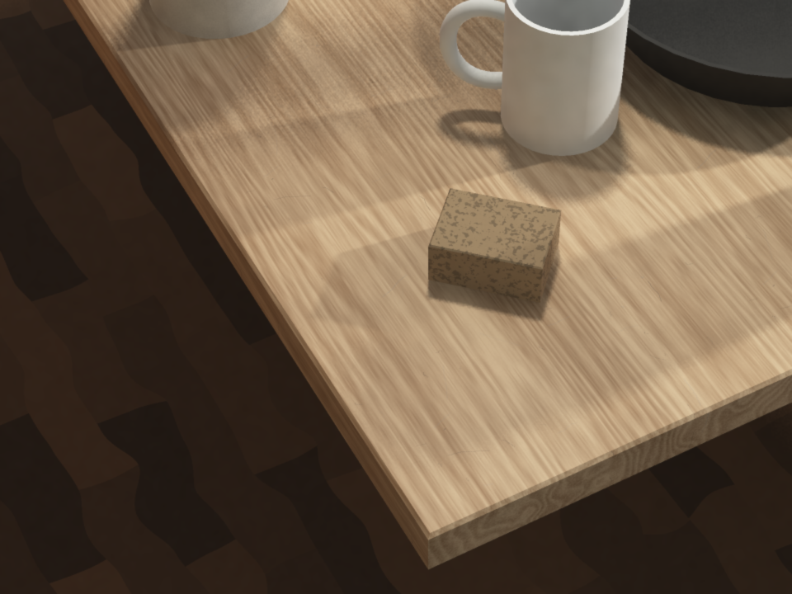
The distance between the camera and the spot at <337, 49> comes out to one hundred fifteen centimetres.
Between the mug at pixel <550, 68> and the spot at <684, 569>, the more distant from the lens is the spot at <684, 569>.
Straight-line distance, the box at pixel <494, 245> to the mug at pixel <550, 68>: eleven centimetres.
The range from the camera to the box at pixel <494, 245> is one hundred centimetres.
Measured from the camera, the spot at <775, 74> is one hundred six centimetres away.
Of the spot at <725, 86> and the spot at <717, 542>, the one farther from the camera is the spot at <717, 542>.
